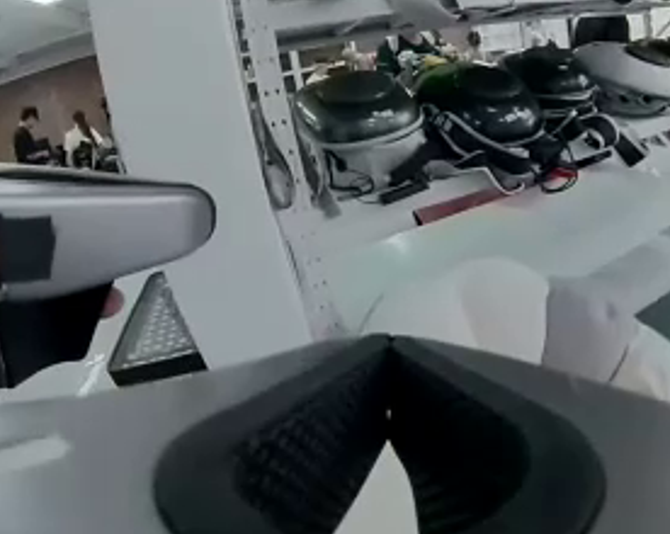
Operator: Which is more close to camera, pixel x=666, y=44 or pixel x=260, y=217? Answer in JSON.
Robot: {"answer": "pixel x=260, y=217"}
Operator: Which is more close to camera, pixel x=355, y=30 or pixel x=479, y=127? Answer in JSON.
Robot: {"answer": "pixel x=479, y=127"}
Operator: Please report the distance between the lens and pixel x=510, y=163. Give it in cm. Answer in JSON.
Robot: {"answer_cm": 72.0}
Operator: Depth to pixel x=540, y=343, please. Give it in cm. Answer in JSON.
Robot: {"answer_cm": 78.6}
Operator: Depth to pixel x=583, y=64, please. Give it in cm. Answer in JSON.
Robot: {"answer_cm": 85.8}
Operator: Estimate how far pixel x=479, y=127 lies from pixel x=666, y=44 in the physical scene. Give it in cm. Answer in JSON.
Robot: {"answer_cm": 100.9}
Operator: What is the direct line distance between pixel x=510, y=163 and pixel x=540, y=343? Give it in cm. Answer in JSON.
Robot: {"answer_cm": 42.2}
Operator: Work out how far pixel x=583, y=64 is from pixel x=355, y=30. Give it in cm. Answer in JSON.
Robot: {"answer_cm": 77.5}
